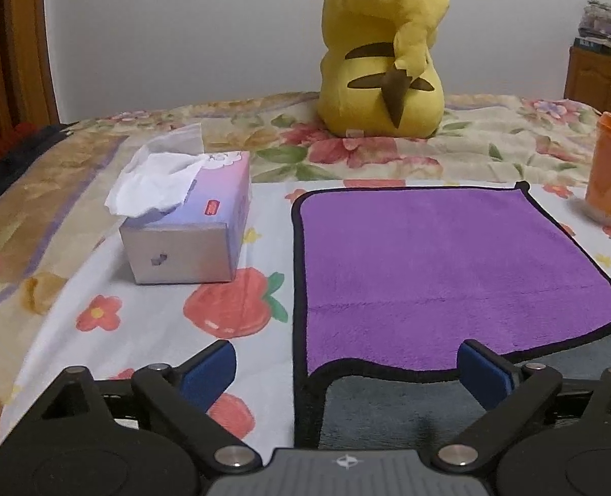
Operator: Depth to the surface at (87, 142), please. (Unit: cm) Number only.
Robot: 63.1
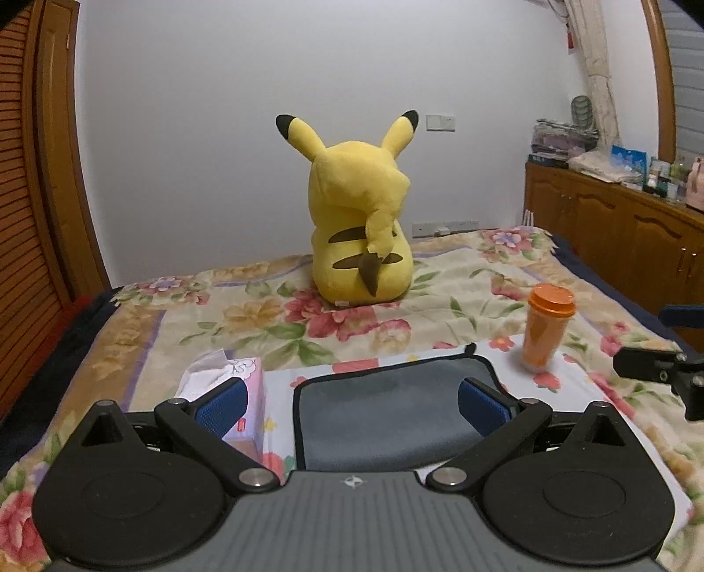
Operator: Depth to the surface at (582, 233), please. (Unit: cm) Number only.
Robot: 137.7
